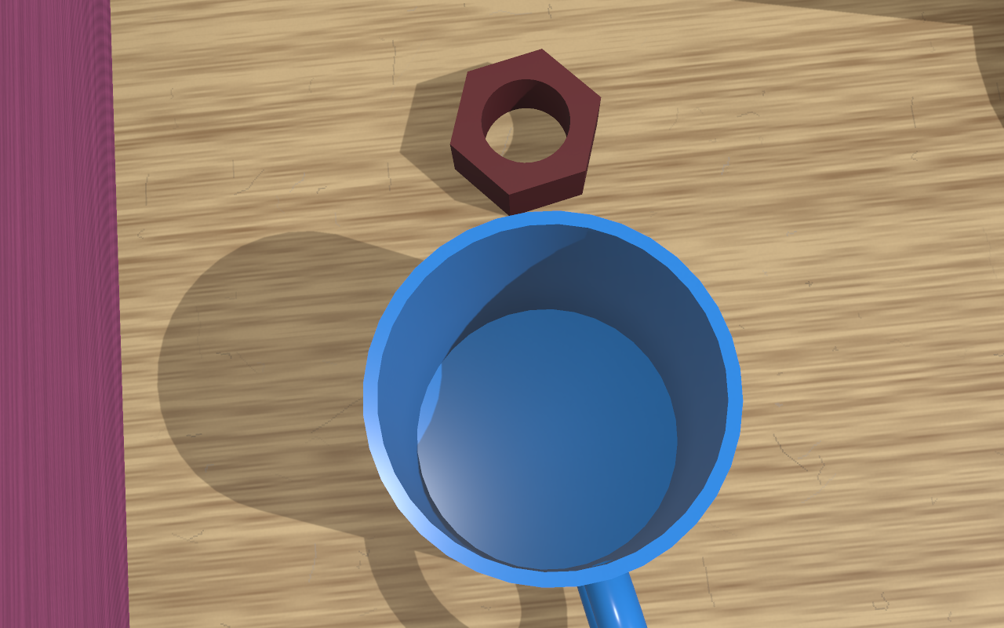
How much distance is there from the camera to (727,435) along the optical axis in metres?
0.224

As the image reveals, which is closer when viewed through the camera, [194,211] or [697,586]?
[697,586]

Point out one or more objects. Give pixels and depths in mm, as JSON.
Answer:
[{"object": "nut", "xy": [511, 93], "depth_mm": 319}]

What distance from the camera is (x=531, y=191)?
1.008 feet

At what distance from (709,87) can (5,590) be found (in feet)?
0.758

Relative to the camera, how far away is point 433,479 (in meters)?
0.303

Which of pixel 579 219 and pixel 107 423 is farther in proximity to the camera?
pixel 107 423

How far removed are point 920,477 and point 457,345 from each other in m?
0.133

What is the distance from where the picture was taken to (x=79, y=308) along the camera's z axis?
0.952ft

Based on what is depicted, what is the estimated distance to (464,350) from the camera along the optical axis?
31.1 cm

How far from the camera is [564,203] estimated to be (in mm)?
324

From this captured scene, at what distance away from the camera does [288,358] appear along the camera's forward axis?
31.6cm

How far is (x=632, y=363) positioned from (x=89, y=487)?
148mm

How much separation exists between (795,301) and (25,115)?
210 mm

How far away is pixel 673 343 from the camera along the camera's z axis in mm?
271

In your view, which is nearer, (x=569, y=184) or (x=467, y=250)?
(x=467, y=250)

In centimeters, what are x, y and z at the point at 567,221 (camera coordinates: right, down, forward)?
(1.4, -2.0, 23.4)

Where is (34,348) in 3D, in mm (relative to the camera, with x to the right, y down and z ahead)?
(-110, 8, 260)
